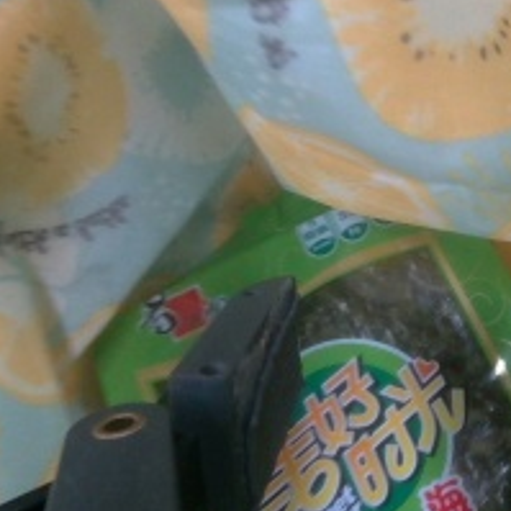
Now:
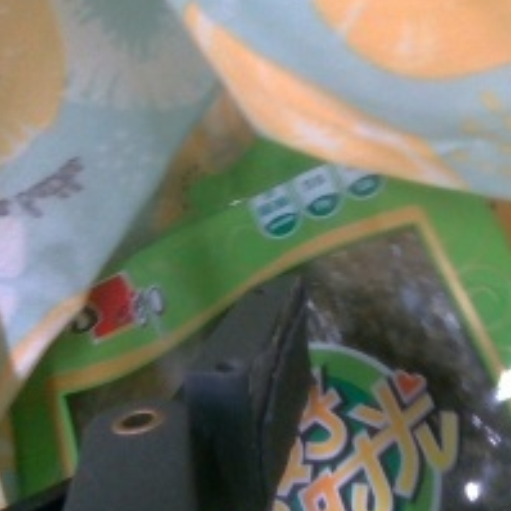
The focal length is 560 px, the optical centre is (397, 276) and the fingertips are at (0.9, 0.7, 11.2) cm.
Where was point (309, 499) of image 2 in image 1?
[352, 457]
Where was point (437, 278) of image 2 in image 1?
[446, 287]
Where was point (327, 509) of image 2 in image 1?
[366, 464]
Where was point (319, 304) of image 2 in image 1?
[353, 308]
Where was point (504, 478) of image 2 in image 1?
[499, 436]
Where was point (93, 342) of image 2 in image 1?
[174, 341]
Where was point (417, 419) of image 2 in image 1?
[433, 395]
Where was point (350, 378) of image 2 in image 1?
[380, 365]
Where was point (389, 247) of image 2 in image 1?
[407, 264]
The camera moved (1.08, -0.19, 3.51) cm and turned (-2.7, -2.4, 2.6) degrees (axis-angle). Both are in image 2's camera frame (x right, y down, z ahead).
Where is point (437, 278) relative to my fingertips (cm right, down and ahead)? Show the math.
In image 1: (446, 287)
Lens distortion: small
With the camera's turn undone = (446, 287) rotated by (2.7, 2.4, -2.6) degrees = (470, 258)
Disparity in x = 470 - 437 = 33 px
Pixels from centre = 470 - 397 = 73 px
Depth = (focal length * move right - pixels from centre * move ahead) / disparity = (560 * 1.08 - 73 * 3.51) / 33 = (604.8 - 256.23) / 33 = 348.57 / 33 = 10.6 cm
Right of the camera = (x - centre x) * depth / focal length = (437 - 397) * 10.6 / 560 = 0.8 cm
Down from the camera = (y - centre y) * depth / focal length = (278 - 276) * 10.6 / 560 = 0.0 cm
From the fingertips = (right, down, depth) - fingertips = (0.8, 0.0, 10.6) - (0.9, 0.7, 11.2) = (-0.1, -0.7, -0.6) cm
Between the fingers? yes
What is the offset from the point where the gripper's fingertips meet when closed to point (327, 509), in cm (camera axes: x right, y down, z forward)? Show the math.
In image 1: (366, 464)
Lens distortion: small
With the camera's turn undone = (366, 464) rotated by (2.7, 2.4, -2.6) degrees = (398, 436)
Disparity in y = 436 - 509 = -73 px
Pixels from centre = 436 - 276 = 160 px
Depth = (focal length * move down - pixels from centre * move ahead) / disparity = (560 * (-0.19) - 160 * 3.51) / (-73) = (-106.4 - 561.6) / (-73) = -668 / (-73) = 9.2 cm
Right of the camera = (x - centre x) * depth / focal length = (327 - 397) * 9.2 / 560 = -1.1 cm
Down from the camera = (y - centre y) * depth / focal length = (509 - 276) * 9.2 / 560 = 3.8 cm
From the fingertips = (right, down, depth) - fingertips = (-1.1, 3.8, 9.2) - (0.9, 0.7, 11.2) = (-2.0, 3.1, -2.0) cm
Between the fingers? no
